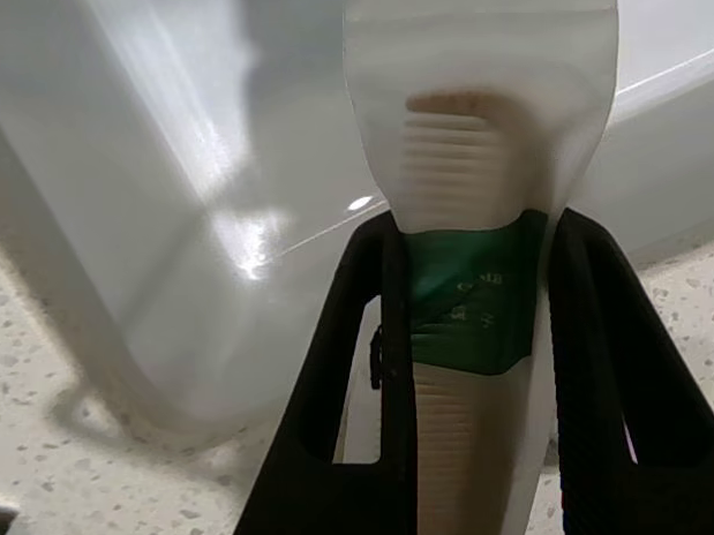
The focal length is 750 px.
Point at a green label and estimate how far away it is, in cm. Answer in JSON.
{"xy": [475, 265], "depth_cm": 12.4}
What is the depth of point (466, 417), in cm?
12.7
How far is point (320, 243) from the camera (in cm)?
32.4
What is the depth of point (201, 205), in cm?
31.3
